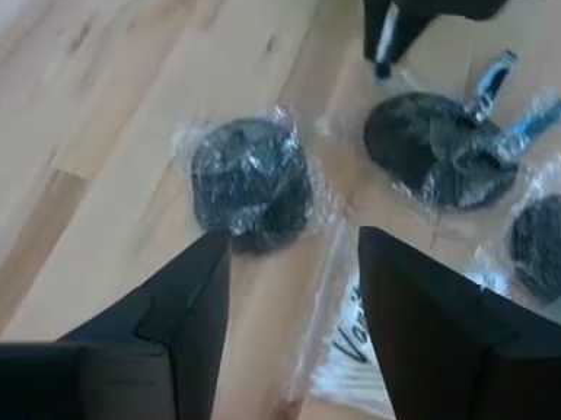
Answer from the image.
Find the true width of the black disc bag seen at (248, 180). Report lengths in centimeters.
8.1 cm
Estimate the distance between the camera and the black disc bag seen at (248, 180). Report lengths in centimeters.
29.8 cm
